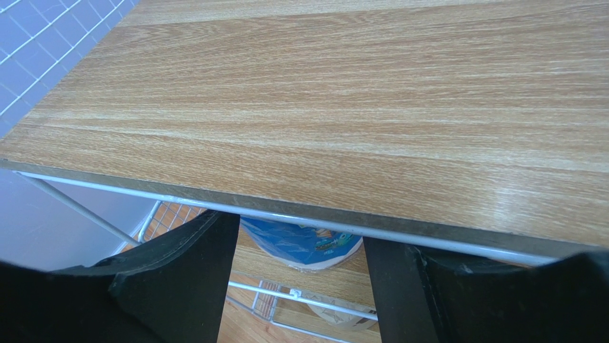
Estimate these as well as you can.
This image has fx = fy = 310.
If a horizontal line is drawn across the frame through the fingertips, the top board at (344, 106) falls above it.
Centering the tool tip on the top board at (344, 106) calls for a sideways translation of 15 mm right.
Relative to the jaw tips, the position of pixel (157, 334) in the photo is lower.
